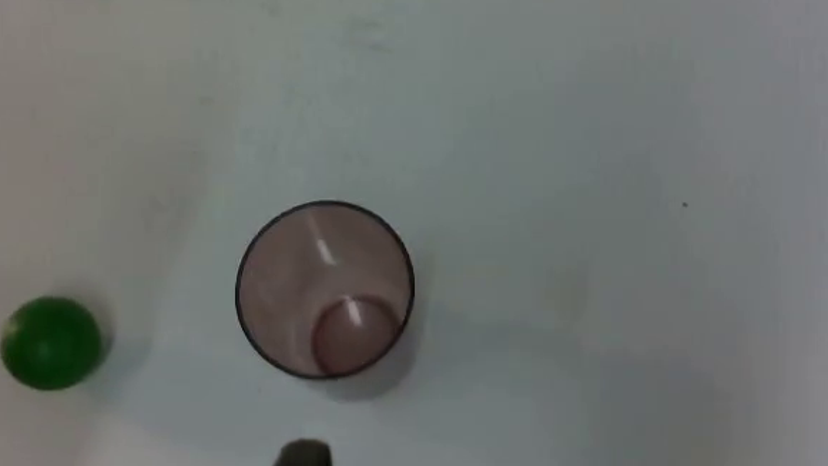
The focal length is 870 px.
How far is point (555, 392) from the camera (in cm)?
40.2
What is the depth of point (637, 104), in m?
0.443
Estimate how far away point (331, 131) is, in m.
0.457
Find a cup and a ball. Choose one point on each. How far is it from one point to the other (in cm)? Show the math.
Cup: pixel (325, 290), depth ≈ 41.7 cm
Ball: pixel (52, 344), depth ≈ 39.9 cm
Gap across the image ≈ 12.6 cm
Depth gap = 41.7 − 39.9 = 1.8 cm
Straight-line distance = √(gap across the image² + depth gap²) = √(12.6² + 1.8²) = 12.7 cm
